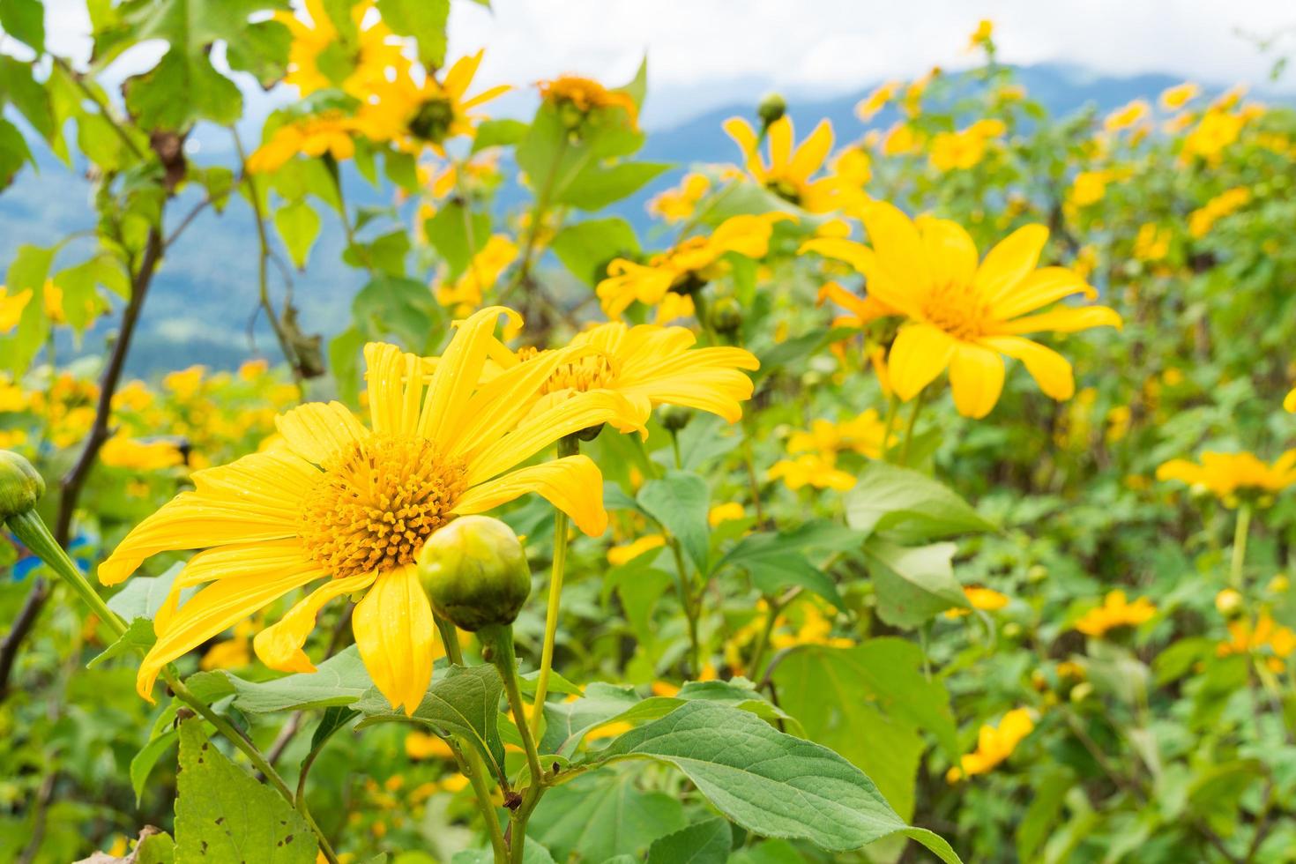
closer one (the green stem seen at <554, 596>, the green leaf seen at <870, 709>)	green stem
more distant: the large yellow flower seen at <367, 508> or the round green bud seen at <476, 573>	large yellow flower
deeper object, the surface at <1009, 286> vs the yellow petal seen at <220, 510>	surface at <1009, 286>
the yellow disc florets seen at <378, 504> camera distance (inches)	8.2
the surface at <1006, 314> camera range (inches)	13.2
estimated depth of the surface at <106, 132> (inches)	17.1
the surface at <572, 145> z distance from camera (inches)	16.2
